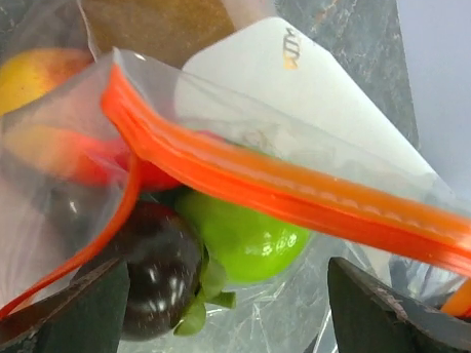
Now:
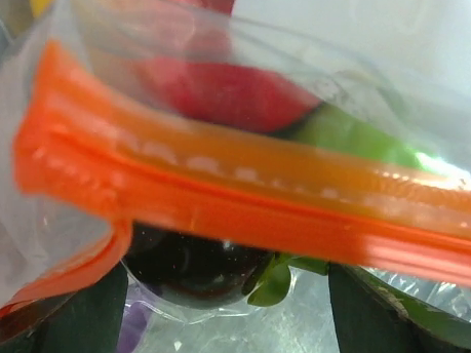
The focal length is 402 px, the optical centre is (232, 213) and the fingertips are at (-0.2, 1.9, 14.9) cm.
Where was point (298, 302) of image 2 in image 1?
[209, 321]
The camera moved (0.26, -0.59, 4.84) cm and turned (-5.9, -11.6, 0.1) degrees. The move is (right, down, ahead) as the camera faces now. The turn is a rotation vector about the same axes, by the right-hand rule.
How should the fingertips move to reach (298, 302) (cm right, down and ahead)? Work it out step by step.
Same point in image 1: (209, 321)
Lens distortion: small
With the camera's turn undone = (209, 321) rotated by (5.9, 11.6, -0.1) degrees = (291, 278)
Parallax in y = 278 − 302 = -24 px
Pixels from centre = 278 − 213 = 65 px
Depth = (focal length × move down − pixels from centre × move ahead) ÷ parallax = (402 × (-0.59) − 65 × 4.84) ÷ (-24) = (-237.18 − 314.6) ÷ (-24) = -551.78 ÷ (-24) = 23.0 cm
Right of the camera = (x − centre x) × depth ÷ focal length = (298 − 232) × 23.0 ÷ 402 = 3.8 cm
Down from the camera = (y − centre y) × depth ÷ focal length = (302 − 213) × 23.0 ÷ 402 = 5.1 cm
From the fingertips = (right, down, depth) − fingertips = (3.8, 5.1, 23.0) − (-0.2, 1.9, 14.9) = (4.0, 3.2, 8.1) cm
Between the fingers? no
